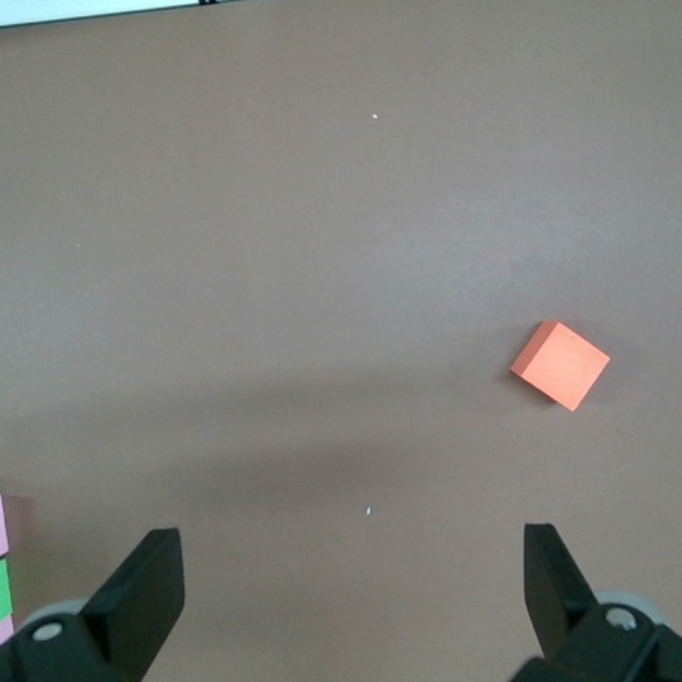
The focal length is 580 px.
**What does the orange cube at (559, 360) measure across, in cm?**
About 6.9 cm, judging by the image.

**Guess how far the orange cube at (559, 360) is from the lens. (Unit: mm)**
It's 535 mm away.

